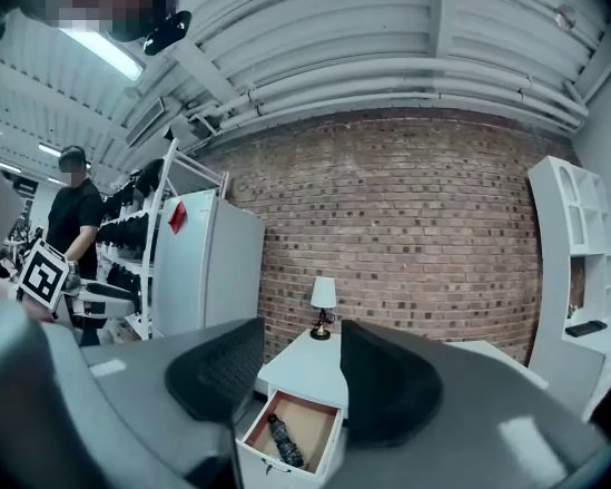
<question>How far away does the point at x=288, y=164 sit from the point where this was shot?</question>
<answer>1322 mm</answer>
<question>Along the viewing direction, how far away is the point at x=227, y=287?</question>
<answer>884 mm</answer>
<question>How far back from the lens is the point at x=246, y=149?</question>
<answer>1527 mm</answer>
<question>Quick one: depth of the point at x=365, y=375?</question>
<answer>68 mm</answer>
